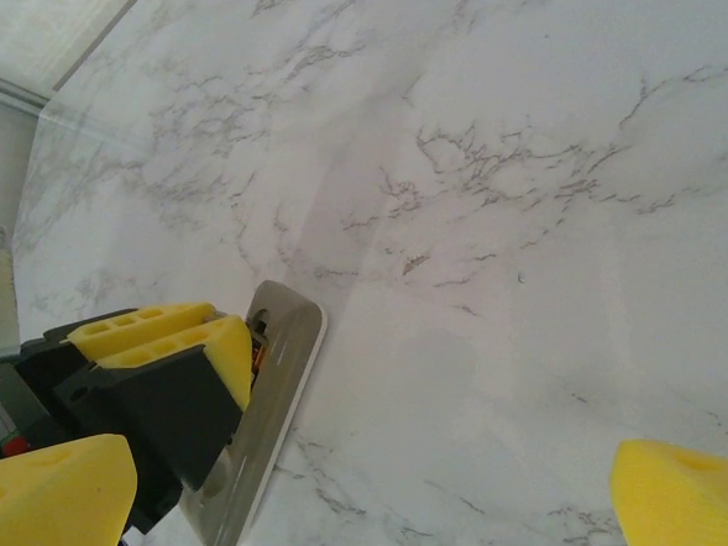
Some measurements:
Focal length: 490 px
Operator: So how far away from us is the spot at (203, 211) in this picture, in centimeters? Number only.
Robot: 34.3
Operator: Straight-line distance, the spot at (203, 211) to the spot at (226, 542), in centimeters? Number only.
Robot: 21.0
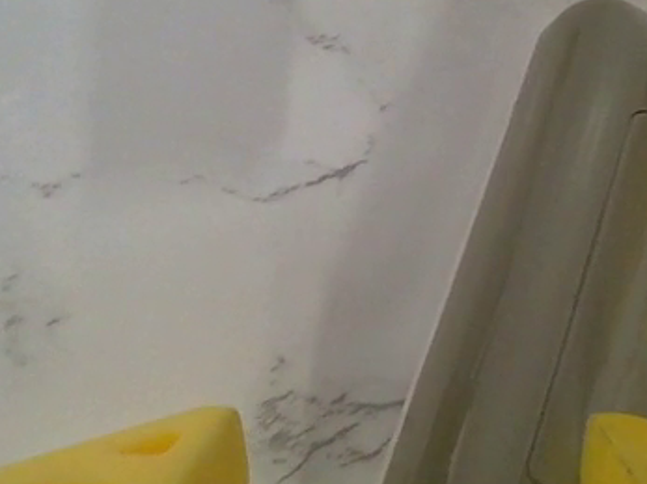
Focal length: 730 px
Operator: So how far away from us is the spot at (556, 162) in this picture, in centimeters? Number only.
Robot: 10.4
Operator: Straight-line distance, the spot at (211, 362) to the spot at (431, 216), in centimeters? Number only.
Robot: 4.1
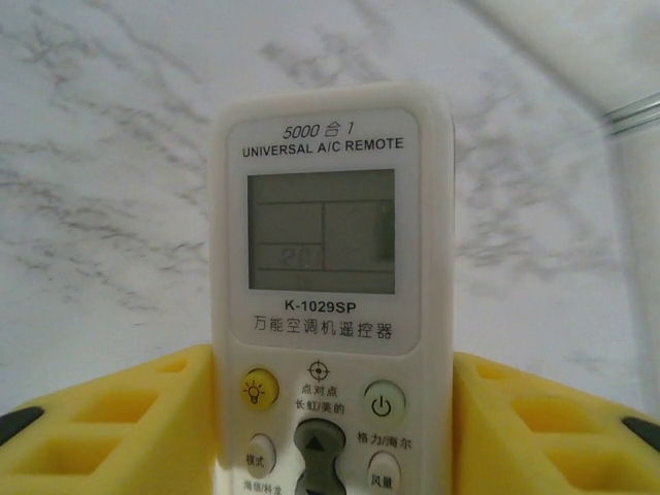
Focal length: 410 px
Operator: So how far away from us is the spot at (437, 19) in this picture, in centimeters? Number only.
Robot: 37.0
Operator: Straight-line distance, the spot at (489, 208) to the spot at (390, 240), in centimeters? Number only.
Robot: 31.6
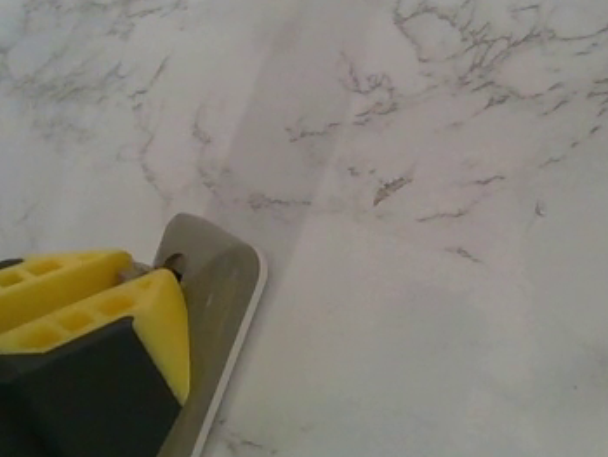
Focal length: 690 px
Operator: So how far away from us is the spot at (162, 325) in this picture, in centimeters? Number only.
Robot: 20.0
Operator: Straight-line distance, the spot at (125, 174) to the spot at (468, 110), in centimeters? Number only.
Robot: 17.3
